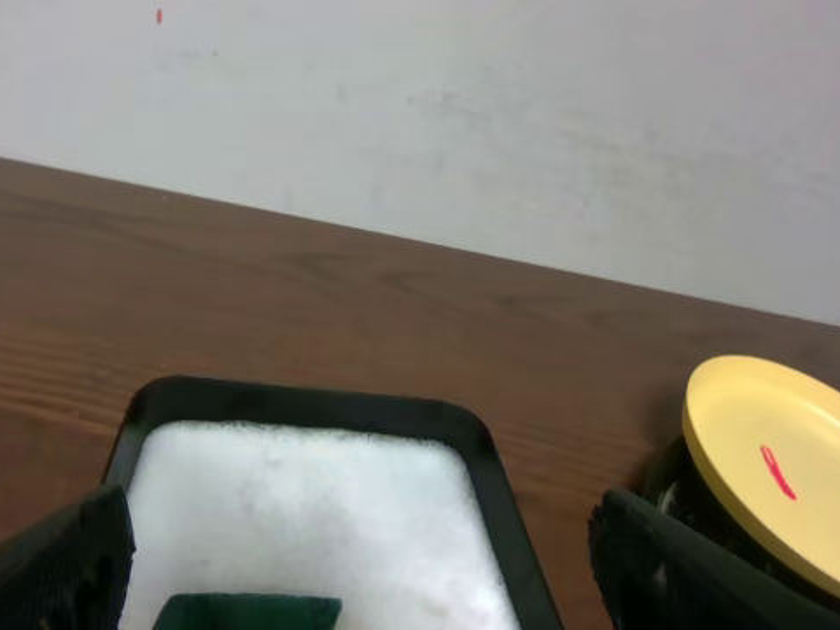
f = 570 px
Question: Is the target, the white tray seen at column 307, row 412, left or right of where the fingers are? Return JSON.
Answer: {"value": "left"}

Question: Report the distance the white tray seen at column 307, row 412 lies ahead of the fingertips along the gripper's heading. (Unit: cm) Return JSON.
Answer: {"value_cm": 18.8}

